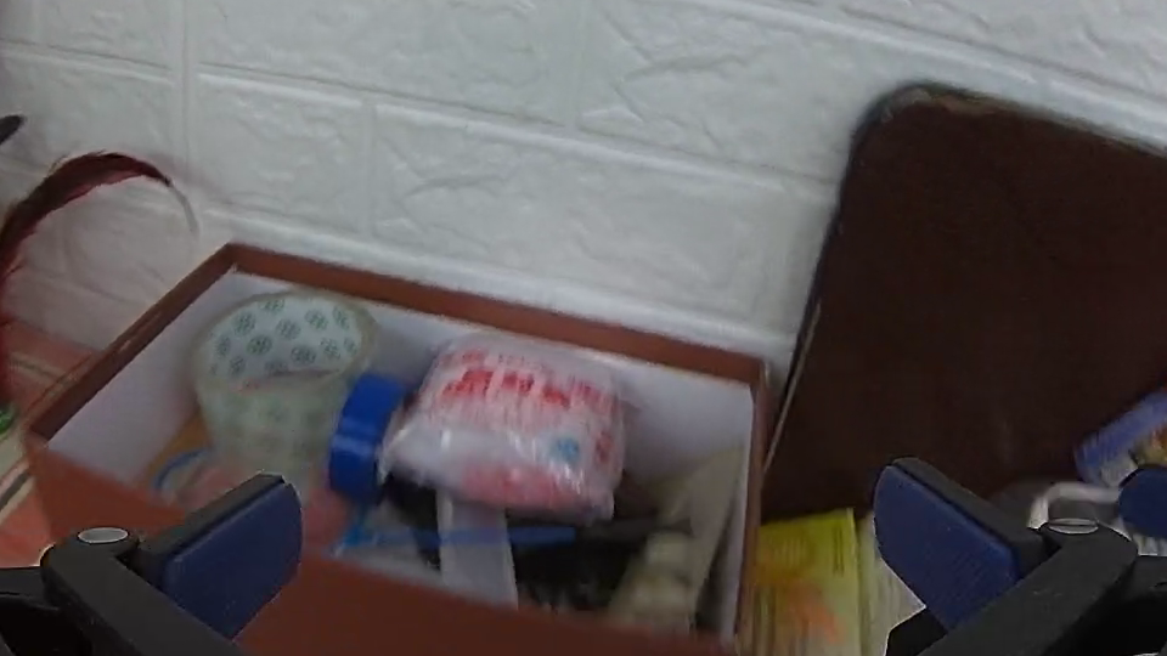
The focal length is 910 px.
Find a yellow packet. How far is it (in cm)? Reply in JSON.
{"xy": [805, 606], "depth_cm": 37.8}
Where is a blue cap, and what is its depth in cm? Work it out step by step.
Location: (367, 430)
Edges: (345, 495), (380, 375)
Span in pixels = sqrt((380 - 345)^2 + (495 - 375)^2) = 125 px
Actual span ≈ 5.2 cm
Depth = focal length * actual span / span in pixels = 910 * 5.2 / 125 = 37.9 cm
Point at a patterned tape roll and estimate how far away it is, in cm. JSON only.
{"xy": [282, 369], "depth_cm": 40.6}
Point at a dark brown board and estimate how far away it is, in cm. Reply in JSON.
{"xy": [1103, 315], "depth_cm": 36.2}
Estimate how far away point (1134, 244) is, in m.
0.345
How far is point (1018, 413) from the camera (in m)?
0.395
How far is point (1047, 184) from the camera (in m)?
0.345
